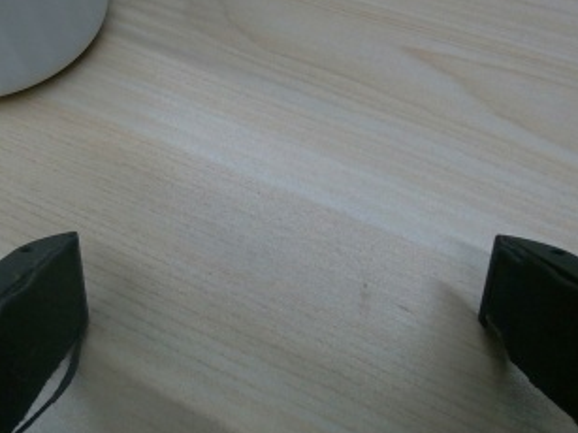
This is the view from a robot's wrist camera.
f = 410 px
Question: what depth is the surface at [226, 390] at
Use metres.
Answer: I'd say 0.089 metres.

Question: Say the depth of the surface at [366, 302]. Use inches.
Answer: Somewhere near 4.0 inches.

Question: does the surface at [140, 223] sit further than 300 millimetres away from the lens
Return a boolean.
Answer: false

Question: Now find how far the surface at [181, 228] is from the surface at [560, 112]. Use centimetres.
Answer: About 12.3 centimetres.

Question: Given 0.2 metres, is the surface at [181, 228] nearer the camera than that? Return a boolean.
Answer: true

